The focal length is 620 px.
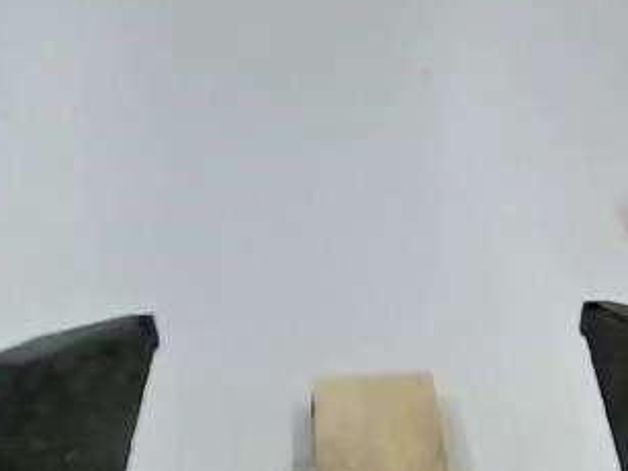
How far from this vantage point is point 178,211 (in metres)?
0.235

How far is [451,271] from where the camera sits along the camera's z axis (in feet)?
0.686

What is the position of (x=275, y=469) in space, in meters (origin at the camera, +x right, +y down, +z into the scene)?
(-0.010, 0.062, 0.158)

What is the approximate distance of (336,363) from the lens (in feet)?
0.601

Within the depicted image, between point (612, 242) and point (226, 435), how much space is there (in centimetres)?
15.0

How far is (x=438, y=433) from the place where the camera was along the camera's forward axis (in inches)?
5.89

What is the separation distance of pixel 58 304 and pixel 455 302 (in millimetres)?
130

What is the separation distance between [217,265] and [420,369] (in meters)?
0.079

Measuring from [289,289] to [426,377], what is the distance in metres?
0.061

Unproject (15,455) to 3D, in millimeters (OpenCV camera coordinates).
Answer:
(-31, 22, 62)

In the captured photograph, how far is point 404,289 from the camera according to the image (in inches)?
8.02

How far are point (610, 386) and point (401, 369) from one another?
94mm

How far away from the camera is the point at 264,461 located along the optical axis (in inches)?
6.29

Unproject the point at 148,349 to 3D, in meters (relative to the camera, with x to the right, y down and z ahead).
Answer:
(-0.026, 0.018, 0.097)

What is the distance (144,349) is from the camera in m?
0.096

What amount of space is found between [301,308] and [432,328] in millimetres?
42

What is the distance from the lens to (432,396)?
6.24 inches

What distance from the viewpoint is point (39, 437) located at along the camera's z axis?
0.066 meters
